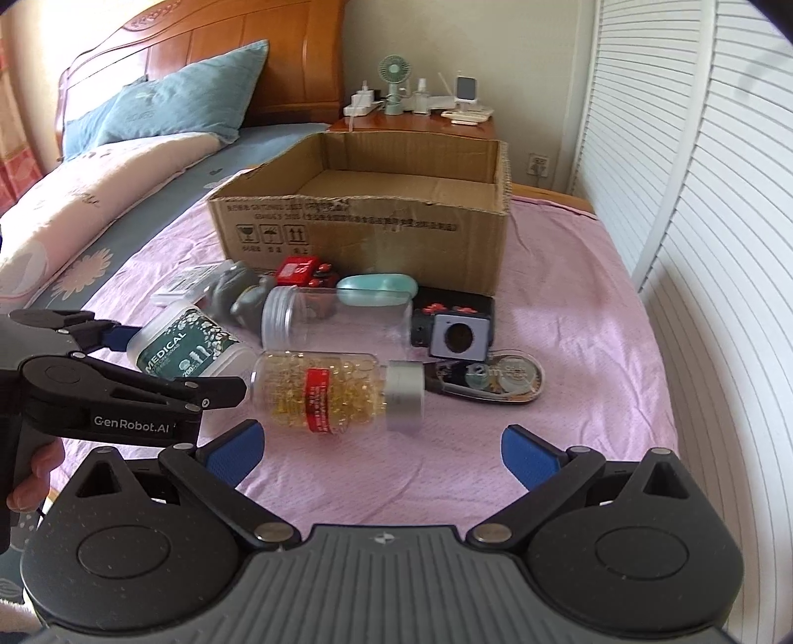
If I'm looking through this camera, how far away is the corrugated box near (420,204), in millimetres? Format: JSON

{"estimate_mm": 243}

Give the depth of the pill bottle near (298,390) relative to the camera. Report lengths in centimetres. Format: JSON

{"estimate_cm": 18.6}

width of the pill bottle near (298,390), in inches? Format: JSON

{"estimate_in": 1.7}

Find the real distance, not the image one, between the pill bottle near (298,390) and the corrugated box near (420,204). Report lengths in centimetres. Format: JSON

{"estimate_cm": 15.0}

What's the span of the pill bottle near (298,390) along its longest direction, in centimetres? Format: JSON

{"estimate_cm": 9.2}

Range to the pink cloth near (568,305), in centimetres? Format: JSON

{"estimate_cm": 28.7}

